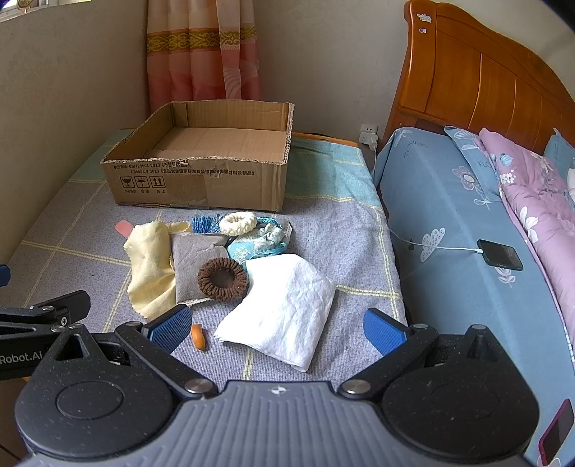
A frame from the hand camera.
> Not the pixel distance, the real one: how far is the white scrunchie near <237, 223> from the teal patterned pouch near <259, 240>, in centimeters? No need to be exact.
3 cm
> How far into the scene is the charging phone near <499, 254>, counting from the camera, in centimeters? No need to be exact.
49 cm
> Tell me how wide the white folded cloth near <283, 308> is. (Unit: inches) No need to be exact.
3 in
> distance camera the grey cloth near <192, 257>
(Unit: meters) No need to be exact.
0.26 m
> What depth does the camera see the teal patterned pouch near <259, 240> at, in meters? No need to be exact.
0.28 m
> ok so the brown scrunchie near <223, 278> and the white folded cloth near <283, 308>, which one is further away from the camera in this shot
The brown scrunchie
